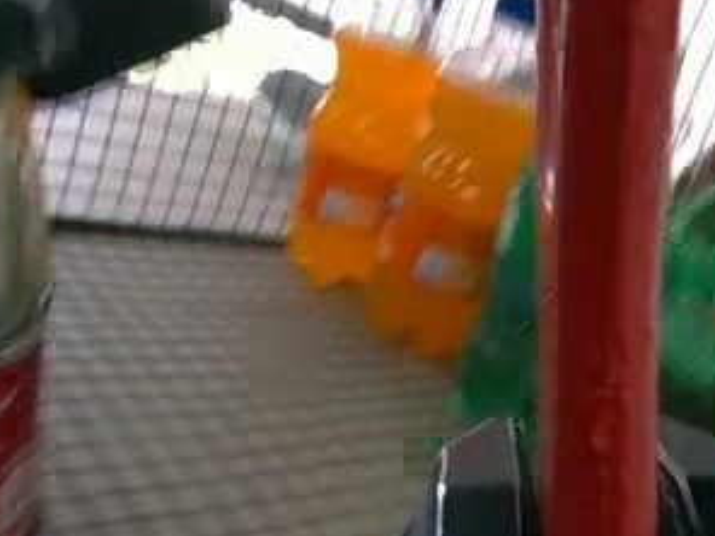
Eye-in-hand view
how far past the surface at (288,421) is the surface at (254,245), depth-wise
166 millimetres
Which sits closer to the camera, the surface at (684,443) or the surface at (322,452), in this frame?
the surface at (684,443)
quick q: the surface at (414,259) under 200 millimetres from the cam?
no
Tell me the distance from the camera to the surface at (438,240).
423 millimetres
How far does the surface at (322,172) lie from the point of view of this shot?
458 millimetres
